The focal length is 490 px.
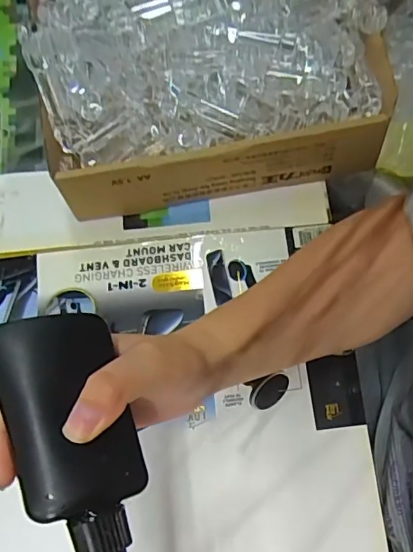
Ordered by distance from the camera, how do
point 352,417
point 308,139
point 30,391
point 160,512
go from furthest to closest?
1. point 308,139
2. point 352,417
3. point 160,512
4. point 30,391

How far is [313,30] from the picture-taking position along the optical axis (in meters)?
0.459

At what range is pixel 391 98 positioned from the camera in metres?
0.439

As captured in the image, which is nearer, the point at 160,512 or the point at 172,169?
the point at 160,512

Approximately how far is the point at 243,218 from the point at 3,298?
0.216 meters

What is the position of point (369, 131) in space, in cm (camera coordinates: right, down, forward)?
(13.3, -10.6, 42.7)

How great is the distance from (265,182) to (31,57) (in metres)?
0.208

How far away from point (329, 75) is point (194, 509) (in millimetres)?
354

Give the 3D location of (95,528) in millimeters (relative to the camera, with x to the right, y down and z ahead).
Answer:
(-50, 112, 203)

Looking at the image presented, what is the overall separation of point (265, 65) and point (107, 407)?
0.326 m

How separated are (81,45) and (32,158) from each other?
11.4 cm

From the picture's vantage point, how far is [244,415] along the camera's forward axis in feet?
1.222

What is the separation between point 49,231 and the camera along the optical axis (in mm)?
475

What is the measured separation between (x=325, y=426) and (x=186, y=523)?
130 millimetres

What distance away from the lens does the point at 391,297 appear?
1.188 ft

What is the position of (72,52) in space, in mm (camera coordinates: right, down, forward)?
(-98, -157, 449)

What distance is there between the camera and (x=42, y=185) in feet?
1.626

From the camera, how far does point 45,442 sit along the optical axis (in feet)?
0.693

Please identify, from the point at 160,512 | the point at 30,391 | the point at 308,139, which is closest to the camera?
the point at 30,391

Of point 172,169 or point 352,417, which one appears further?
point 172,169

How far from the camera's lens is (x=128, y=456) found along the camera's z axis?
8.79 inches

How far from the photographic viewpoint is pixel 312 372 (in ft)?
1.258
